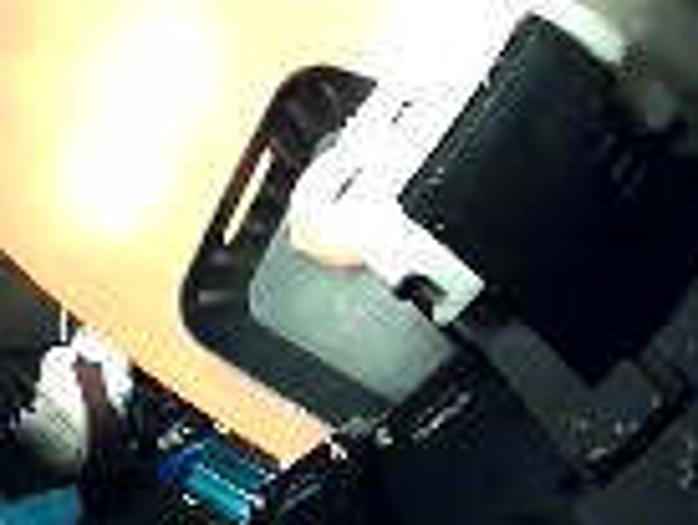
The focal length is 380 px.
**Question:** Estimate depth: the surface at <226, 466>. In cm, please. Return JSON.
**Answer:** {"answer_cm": 52.9}

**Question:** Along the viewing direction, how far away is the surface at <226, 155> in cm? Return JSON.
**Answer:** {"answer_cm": 50.1}

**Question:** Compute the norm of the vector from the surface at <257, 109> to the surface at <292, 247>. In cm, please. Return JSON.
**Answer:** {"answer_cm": 20.4}

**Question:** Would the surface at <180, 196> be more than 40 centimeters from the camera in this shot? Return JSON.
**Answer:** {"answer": true}

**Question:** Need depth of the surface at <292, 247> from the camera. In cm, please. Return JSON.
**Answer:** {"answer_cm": 47.5}

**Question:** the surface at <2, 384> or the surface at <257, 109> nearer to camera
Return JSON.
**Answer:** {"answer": "surface at <257, 109>"}

